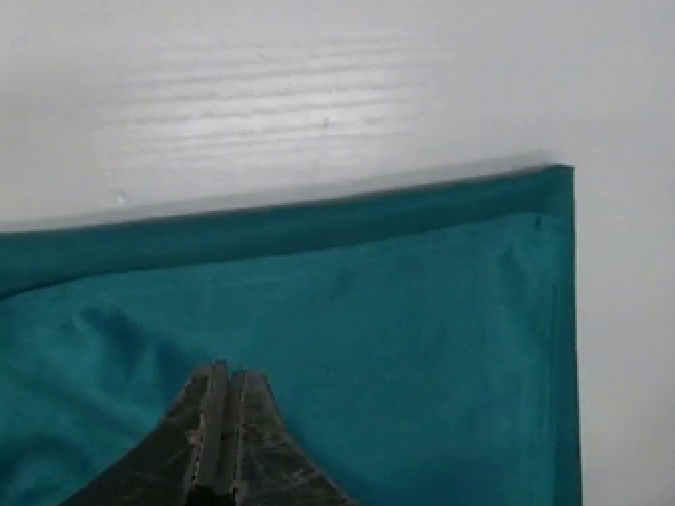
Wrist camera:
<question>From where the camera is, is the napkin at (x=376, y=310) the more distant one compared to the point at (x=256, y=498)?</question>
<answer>yes</answer>
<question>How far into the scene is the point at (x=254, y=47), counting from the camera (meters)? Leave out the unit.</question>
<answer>0.264</answer>
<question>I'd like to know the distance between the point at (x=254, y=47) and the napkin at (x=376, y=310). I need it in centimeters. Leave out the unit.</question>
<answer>10.3</answer>
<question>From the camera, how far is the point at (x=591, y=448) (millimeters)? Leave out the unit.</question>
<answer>352</answer>
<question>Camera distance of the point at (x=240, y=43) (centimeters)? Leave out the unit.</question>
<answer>26.2</answer>
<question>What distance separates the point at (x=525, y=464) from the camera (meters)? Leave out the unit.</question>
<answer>0.334</answer>
